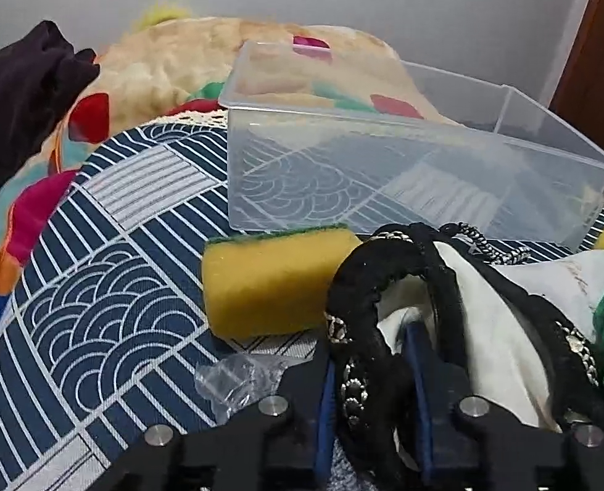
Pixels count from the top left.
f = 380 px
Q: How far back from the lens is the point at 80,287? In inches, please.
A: around 6.3 inches
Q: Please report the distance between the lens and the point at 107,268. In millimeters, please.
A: around 171 millimeters
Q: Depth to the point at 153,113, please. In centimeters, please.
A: around 54.5 centimeters
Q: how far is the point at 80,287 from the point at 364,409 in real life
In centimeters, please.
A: around 14.3 centimeters
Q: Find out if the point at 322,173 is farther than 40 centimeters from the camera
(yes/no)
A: no
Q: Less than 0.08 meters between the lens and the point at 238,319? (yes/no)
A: no
